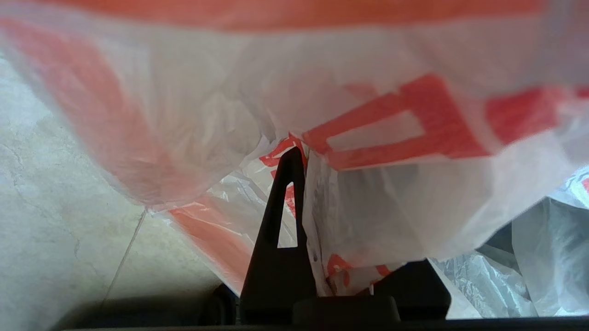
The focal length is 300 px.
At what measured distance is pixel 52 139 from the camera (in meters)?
0.320

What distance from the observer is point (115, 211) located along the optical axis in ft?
1.308

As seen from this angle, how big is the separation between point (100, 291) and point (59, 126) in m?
0.328

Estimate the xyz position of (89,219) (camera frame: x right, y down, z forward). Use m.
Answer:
(-0.271, 0.069, 0.400)

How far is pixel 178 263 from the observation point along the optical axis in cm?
49.4

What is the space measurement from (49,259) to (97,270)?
6.3cm

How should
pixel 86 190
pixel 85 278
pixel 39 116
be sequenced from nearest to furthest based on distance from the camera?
pixel 39 116
pixel 86 190
pixel 85 278

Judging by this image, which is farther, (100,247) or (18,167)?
(100,247)

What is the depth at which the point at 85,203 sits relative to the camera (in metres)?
0.382

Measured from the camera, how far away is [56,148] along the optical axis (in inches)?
12.88

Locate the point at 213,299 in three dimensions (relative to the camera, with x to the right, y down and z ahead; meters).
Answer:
(-0.139, 0.233, 0.528)

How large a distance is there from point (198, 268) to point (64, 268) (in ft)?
0.637

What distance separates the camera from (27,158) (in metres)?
0.329

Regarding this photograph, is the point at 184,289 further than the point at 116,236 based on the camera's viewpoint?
Yes

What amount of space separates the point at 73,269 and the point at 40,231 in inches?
3.69

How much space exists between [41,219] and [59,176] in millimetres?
83

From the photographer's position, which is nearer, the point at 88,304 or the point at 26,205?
the point at 26,205

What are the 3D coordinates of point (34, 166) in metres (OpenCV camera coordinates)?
(-0.289, -0.002, 0.336)

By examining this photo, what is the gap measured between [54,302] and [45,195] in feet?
0.840

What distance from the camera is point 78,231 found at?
1.345 feet

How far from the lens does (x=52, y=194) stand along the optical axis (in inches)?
14.32

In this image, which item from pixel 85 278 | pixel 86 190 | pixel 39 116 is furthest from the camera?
pixel 85 278

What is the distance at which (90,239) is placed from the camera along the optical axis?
42.4 cm
